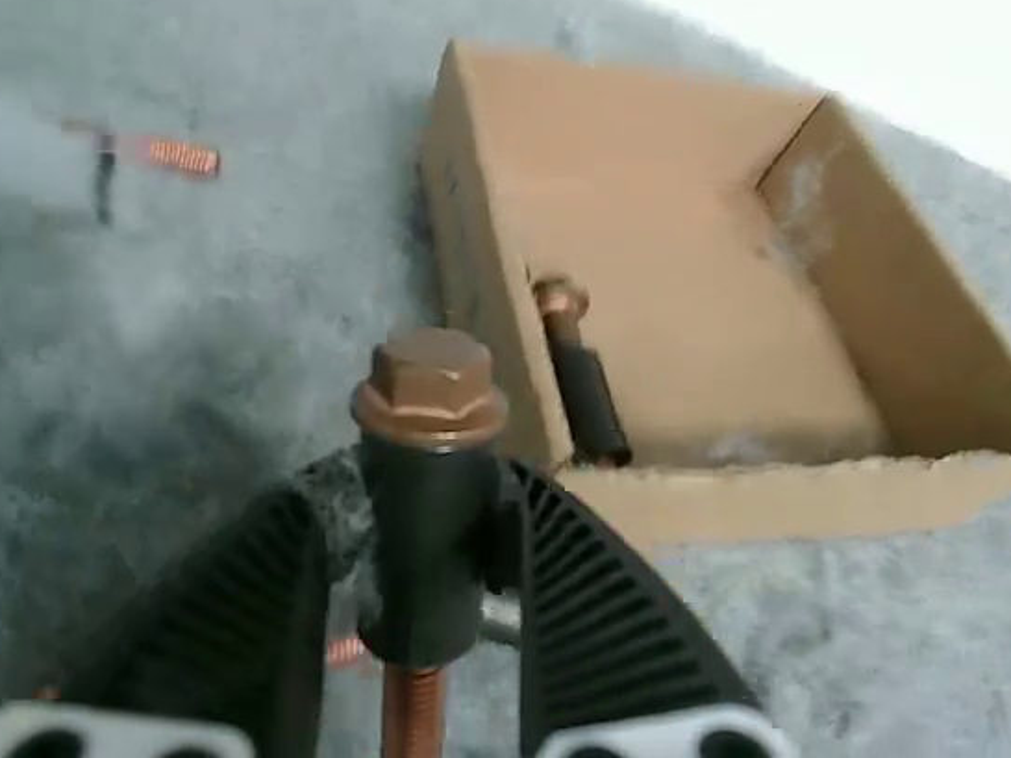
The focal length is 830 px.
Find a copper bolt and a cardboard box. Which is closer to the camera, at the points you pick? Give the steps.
Copper bolt: at (415, 692), depth ≈ 11.9 cm
Cardboard box: at (786, 332), depth ≈ 29.7 cm
Compare the depths: 11.9 < 29.7
Closer to the camera: copper bolt
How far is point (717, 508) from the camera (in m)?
0.21
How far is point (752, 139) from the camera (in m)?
0.33
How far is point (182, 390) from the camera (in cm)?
21.7
